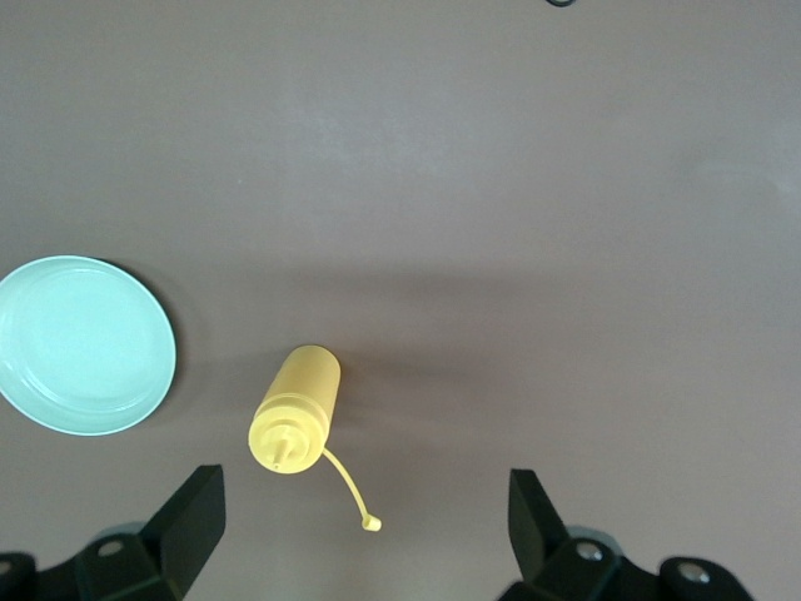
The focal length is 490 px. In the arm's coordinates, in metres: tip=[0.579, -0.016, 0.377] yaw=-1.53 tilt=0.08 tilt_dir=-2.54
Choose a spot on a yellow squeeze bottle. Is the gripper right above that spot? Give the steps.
Yellow squeeze bottle: pixel (295, 408)
Where the gripper would land: (376, 295)
Error right in the picture ≈ -0.066 m
Error up in the picture ≈ -0.065 m
Picture right, in the arm's axes = (cos(yaw), sin(yaw)) = (cos(-1.53), sin(-1.53)) = (0.041, -0.999)
Picture up, in the arm's axes = (-sin(yaw), cos(yaw)) = (0.999, 0.041)
Move = error right × picture right + error up × picture up = -0.066 × (0.041, -0.999) + (-0.065) × (0.999, 0.041) = (-0.068, 0.063) m
Goal = tip + move = (0.579, -0.016) + (-0.068, 0.063) = (0.511, 0.047) m
Distance to move = √((-0.068)² + 0.063²) = 0.093 m
Lined up (within 0.02 m)? 0.093 ≥ 0.02, so no
